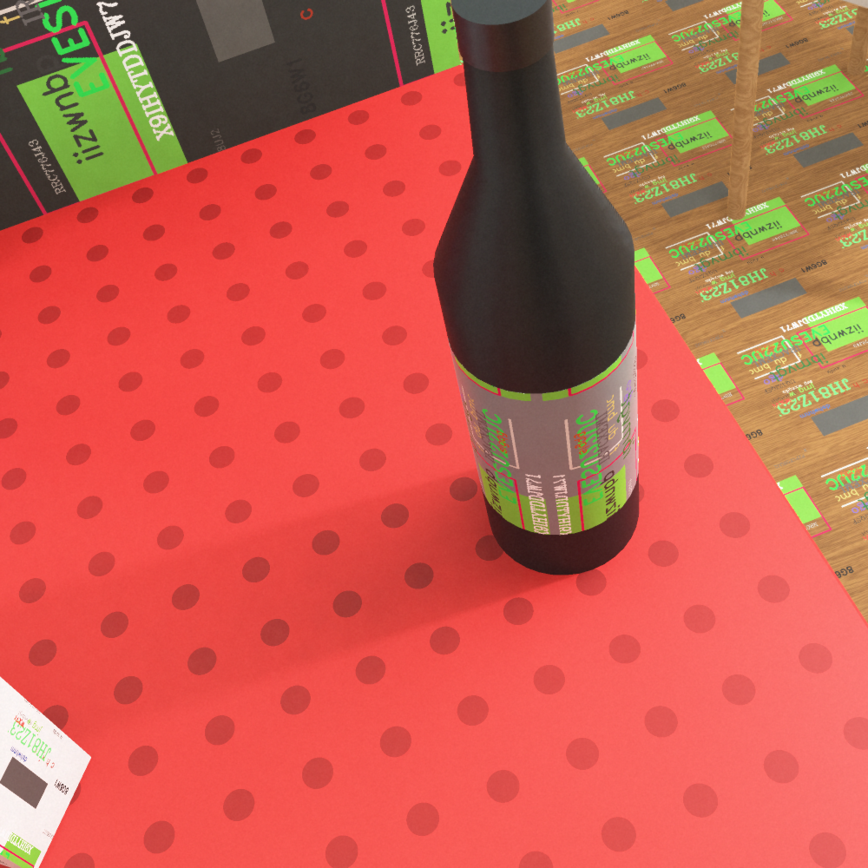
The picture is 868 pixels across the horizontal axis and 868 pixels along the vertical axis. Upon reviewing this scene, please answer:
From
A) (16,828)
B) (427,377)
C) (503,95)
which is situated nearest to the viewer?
(503,95)

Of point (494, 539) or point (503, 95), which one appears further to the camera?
point (494, 539)

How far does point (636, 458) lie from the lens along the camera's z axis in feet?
1.778

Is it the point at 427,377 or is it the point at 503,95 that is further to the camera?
the point at 427,377

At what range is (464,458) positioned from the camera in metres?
0.625

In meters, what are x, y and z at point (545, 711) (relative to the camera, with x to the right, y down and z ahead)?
(0.051, 0.126, 0.540)

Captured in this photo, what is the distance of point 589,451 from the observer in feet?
1.621

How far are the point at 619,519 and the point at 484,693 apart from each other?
0.102 m

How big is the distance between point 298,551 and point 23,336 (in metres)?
0.247

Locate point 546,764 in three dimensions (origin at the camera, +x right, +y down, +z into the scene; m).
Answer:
(0.050, 0.147, 0.526)

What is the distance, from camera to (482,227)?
41.1cm

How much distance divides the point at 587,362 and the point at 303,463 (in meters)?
0.235

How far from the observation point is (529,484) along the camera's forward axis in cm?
51.3

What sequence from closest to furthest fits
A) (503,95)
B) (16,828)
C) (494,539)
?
(503,95) < (16,828) < (494,539)

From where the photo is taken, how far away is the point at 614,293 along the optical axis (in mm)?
429

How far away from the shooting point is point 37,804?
52.4 centimetres

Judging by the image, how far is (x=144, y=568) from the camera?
2.021 ft

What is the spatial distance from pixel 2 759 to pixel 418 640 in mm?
192

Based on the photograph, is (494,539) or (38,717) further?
(494,539)

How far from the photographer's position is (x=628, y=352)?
0.468 metres

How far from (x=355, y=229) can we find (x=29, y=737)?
0.364m

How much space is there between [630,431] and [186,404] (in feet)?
0.917

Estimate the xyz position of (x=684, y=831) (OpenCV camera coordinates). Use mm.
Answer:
(106, 168, 501)
